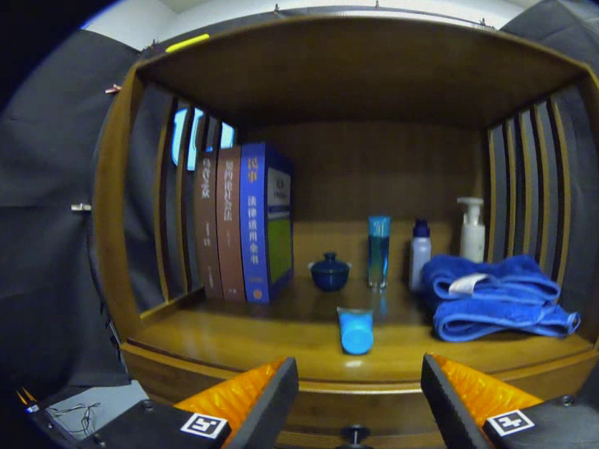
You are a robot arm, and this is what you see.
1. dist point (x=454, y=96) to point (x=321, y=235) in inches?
15.4
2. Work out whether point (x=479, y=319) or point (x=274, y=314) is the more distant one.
point (x=274, y=314)
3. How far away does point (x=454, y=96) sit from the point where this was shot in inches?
13.1
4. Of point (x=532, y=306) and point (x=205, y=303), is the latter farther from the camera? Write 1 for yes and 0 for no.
1
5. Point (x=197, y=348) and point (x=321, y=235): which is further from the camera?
point (x=321, y=235)
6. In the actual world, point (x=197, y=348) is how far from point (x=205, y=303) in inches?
5.7
